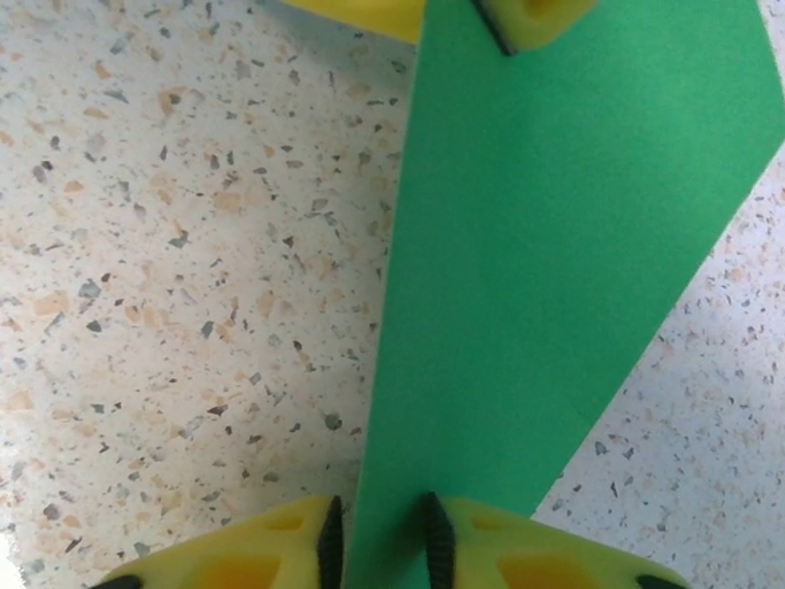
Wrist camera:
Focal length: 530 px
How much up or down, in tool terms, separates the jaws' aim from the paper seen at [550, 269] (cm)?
3.1 cm up

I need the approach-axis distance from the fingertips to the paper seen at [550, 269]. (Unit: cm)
4.7 cm

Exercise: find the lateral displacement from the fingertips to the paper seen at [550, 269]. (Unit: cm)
3.8 cm to the right

